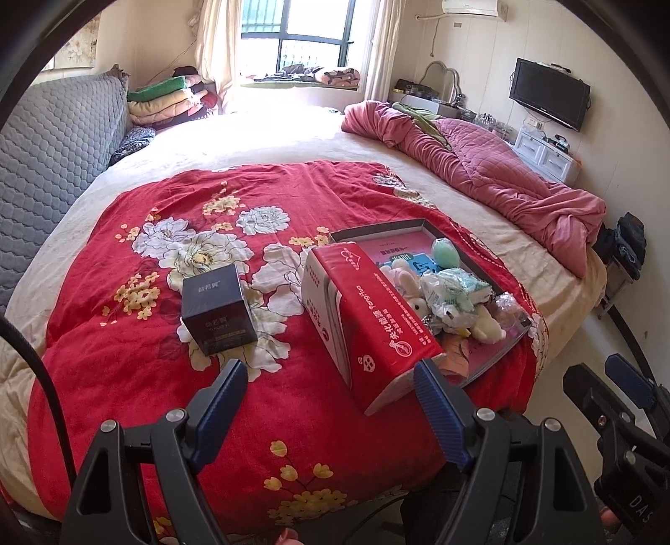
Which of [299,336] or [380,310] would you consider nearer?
[380,310]

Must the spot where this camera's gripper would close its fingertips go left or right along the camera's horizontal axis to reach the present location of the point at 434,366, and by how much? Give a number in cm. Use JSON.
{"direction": "right", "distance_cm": 4.6}

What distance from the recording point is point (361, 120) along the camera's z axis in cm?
100.8

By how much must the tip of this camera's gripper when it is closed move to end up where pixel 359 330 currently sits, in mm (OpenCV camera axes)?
(25, -1, 100)

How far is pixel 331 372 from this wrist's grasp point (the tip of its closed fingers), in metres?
0.165

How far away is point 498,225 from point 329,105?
9.149 feet

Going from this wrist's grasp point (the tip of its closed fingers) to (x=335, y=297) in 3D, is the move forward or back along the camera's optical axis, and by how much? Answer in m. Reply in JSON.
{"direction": "forward", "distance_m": 0.127}

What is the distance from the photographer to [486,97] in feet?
5.725

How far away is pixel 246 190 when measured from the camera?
563mm

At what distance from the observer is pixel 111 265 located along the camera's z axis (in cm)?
34.7

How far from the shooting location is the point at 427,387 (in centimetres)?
9.8

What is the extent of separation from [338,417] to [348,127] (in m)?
1.274

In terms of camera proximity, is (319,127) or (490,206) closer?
(490,206)

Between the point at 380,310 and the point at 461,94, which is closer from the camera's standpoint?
the point at 380,310

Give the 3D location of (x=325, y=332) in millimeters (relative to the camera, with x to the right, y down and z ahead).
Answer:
(-8, 44, 290)

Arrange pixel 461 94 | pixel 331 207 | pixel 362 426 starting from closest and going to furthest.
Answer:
pixel 362 426 → pixel 331 207 → pixel 461 94

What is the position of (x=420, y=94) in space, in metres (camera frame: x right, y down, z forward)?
(1.105, -2.487, 2.378)

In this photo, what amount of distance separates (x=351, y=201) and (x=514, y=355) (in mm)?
460

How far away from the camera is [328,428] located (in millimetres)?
239

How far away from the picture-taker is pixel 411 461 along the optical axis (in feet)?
0.765

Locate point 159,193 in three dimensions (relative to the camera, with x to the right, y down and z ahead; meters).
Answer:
(-0.444, -0.256, 0.514)

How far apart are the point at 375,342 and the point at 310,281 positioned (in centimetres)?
11.8

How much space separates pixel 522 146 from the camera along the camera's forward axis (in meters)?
1.426

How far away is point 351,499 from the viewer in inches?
8.55

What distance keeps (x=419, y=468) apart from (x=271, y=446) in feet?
0.567

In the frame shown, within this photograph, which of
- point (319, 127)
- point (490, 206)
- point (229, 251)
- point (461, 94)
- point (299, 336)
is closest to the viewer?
point (299, 336)

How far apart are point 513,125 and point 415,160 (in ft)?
6.250
